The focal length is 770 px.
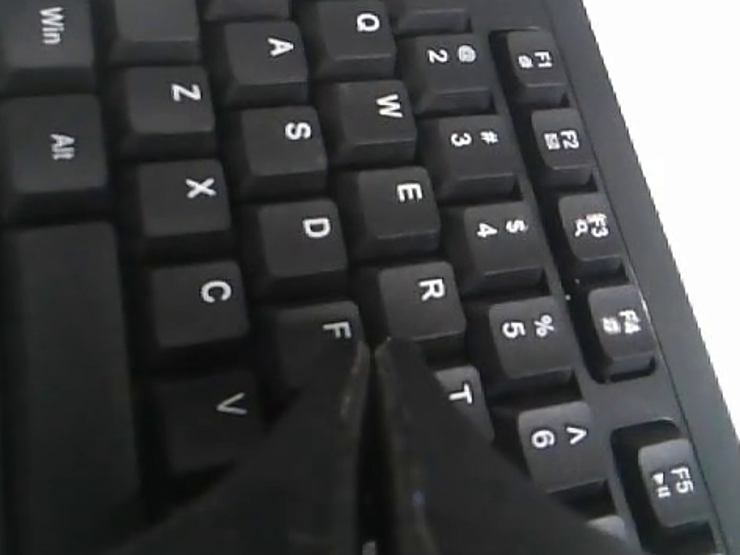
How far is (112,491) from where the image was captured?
113mm

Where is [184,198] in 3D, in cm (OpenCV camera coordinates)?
(-3.1, -1.3, 12.9)

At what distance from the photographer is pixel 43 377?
116mm

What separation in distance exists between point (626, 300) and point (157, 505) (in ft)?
0.292

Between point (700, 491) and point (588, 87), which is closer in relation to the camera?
point (700, 491)

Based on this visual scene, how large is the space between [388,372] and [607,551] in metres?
0.045

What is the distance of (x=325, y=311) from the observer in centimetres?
12.9

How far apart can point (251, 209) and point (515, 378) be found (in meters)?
0.054

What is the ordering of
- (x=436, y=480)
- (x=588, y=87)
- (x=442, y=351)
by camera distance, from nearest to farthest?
(x=436, y=480)
(x=442, y=351)
(x=588, y=87)

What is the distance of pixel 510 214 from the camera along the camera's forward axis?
0.145m

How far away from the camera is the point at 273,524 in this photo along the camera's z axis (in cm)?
6.7

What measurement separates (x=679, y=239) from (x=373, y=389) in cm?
11.1

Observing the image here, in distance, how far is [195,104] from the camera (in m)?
0.135

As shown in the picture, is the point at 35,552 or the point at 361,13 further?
the point at 361,13

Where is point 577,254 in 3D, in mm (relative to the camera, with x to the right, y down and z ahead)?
(39, -4, 145)

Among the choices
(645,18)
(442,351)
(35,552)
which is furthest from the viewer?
(645,18)

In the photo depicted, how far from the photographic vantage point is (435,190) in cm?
14.5

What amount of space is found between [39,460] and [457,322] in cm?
6.9

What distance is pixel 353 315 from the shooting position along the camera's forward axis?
0.131 metres

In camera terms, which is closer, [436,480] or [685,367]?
[436,480]

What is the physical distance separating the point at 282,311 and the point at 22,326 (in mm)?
39

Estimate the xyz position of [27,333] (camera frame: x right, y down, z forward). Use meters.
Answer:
(-0.051, 0.008, 0.117)

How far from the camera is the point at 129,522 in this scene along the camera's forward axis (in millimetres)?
113
